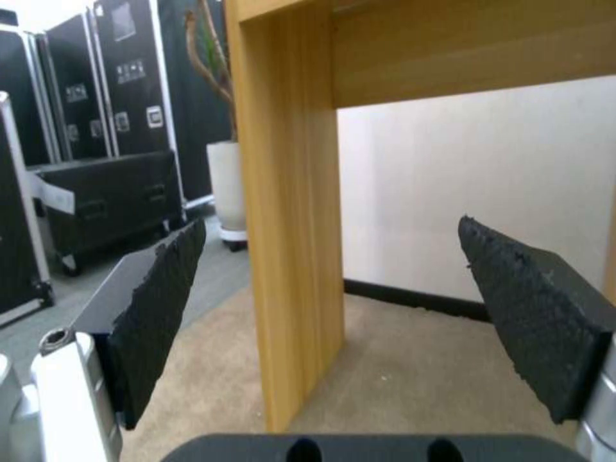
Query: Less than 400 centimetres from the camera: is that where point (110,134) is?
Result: Yes.
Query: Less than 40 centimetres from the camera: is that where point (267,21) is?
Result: No.
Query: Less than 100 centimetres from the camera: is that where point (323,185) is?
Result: Yes.
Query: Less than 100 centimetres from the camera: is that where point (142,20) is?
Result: No.
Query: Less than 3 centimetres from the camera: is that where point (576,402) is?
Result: No.
